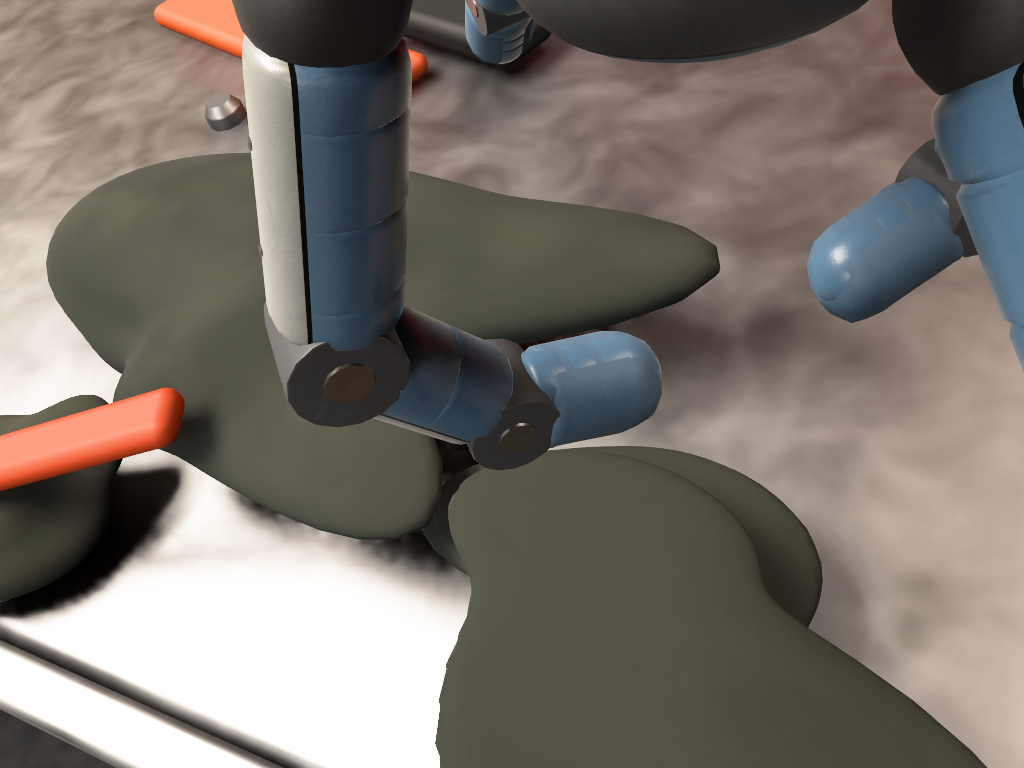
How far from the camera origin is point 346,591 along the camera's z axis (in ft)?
1.031

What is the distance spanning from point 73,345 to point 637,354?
0.353m

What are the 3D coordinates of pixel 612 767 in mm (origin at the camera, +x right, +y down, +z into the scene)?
(25, 94, 215)

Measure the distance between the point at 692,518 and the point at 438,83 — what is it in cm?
35.5

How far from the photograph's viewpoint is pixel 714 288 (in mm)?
365

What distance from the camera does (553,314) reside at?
1.020 feet

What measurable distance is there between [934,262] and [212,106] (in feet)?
1.504

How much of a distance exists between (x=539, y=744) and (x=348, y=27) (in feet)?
0.587

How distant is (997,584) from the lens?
26.5 cm

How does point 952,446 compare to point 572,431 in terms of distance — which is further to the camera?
point 952,446

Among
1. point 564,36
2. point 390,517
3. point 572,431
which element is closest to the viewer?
point 564,36

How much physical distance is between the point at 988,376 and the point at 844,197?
0.356 ft

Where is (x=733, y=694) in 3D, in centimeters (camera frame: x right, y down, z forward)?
(5.5, 7.7, 21.8)

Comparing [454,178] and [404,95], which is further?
[454,178]

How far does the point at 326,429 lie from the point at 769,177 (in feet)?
0.767

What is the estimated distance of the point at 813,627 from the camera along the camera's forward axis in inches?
10.60

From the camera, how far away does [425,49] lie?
544 mm

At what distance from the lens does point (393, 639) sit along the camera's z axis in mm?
298

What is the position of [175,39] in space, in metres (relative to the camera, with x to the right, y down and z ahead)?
(-0.242, -0.247, 0.634)

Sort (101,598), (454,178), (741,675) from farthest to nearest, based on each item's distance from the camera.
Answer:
1. (454,178)
2. (101,598)
3. (741,675)

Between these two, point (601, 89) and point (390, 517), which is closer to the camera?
point (390, 517)

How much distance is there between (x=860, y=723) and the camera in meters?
0.209

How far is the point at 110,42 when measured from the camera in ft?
2.152
